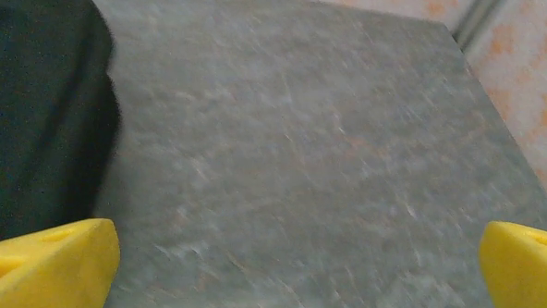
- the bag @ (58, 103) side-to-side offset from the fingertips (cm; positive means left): +13
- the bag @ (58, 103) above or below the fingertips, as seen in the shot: above
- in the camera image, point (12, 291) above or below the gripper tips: below
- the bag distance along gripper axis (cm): 11
